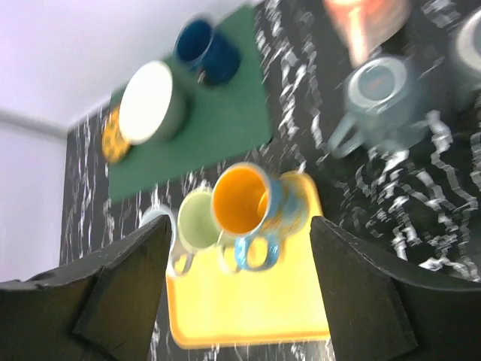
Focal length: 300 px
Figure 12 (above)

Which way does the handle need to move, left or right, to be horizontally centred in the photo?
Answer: left
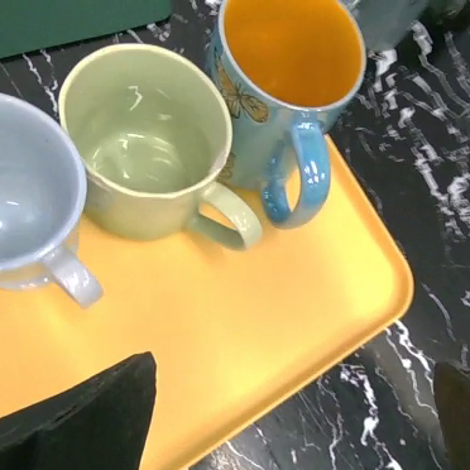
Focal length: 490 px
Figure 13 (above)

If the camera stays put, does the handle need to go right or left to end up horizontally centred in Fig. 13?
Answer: right
